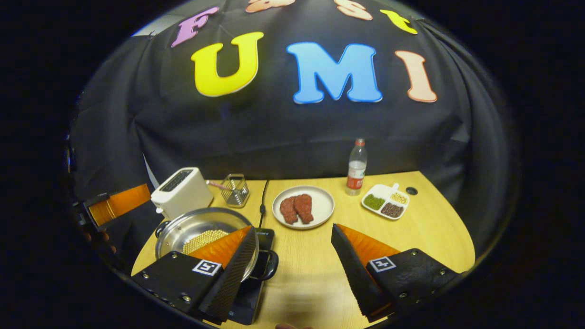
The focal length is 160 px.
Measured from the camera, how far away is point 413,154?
553 millimetres

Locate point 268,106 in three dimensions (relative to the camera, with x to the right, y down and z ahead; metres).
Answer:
(-0.090, -0.252, 0.542)

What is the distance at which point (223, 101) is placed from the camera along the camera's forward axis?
0.506 meters

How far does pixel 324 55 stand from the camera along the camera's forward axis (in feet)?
1.393

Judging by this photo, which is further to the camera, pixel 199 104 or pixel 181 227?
pixel 199 104

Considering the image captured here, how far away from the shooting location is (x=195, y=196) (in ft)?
1.414

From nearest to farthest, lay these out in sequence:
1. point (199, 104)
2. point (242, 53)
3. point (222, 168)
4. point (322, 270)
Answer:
point (322, 270)
point (242, 53)
point (199, 104)
point (222, 168)

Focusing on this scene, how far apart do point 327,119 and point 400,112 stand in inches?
12.89

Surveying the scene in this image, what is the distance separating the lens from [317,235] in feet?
1.289

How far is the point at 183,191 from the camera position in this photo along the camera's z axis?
377 mm

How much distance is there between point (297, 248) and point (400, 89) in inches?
29.75

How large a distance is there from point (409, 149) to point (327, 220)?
0.520 m

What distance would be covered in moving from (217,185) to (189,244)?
0.250m

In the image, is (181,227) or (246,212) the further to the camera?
(246,212)

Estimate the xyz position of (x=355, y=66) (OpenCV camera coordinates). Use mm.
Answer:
(243, -422, 432)

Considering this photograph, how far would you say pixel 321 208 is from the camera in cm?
48.7

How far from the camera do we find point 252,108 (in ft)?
1.784

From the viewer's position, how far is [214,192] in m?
0.611

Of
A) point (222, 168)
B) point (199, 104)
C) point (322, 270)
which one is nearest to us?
point (322, 270)

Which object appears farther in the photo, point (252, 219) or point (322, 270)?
point (252, 219)

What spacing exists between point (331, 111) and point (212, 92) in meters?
0.466

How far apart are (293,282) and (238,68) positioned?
77.3cm

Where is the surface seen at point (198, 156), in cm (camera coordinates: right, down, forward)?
(-40.7, -3.8, 57.0)
